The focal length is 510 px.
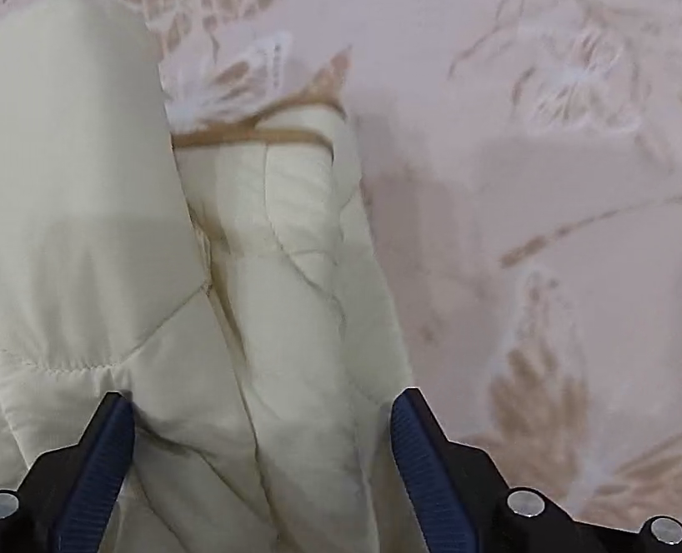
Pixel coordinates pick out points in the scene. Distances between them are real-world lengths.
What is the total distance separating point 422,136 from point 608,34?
0.378 feet

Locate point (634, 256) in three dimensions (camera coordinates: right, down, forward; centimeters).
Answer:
(10.9, -0.7, 16.9)

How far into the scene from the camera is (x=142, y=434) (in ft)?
0.39

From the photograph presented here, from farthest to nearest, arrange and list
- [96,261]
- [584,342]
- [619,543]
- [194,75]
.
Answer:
[194,75] → [584,342] → [96,261] → [619,543]

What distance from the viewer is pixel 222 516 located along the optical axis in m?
0.12

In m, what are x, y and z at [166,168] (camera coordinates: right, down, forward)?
(-0.046, -0.029, 0.130)

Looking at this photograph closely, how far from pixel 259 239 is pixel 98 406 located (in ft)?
0.21

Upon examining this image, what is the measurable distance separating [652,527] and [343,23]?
247 mm

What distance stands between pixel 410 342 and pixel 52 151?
0.13 m

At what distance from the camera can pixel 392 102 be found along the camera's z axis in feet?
0.71

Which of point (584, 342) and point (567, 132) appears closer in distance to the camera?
point (584, 342)

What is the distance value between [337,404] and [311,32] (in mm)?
195

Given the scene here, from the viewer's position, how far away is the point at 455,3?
0.23 metres

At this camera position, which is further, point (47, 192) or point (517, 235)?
point (517, 235)

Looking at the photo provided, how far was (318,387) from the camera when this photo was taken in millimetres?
130

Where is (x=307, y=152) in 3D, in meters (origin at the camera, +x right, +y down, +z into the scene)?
(-0.010, -0.037, 0.151)

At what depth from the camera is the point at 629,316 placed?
0.16m

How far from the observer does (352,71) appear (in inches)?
8.96

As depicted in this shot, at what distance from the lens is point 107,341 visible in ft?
0.39

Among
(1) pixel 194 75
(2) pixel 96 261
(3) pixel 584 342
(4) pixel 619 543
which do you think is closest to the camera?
(4) pixel 619 543

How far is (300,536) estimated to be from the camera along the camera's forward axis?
4.77 inches

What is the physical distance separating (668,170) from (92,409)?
0.720 ft

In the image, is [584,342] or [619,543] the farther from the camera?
[584,342]
